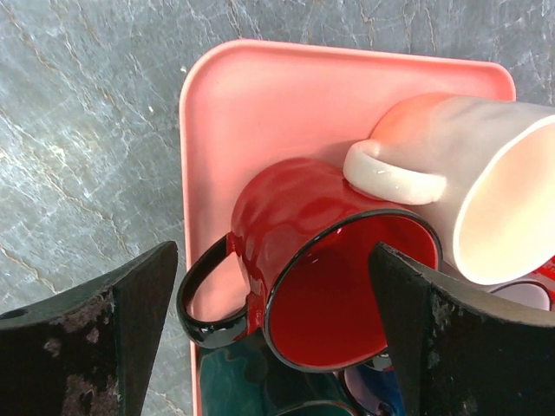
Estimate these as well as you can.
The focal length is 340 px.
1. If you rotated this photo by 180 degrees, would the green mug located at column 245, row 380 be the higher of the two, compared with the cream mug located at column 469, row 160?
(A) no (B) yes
(B)
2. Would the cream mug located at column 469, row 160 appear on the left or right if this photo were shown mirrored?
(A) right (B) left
(B)
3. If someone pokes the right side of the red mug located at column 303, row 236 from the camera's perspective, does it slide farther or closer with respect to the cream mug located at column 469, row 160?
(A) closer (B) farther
(B)
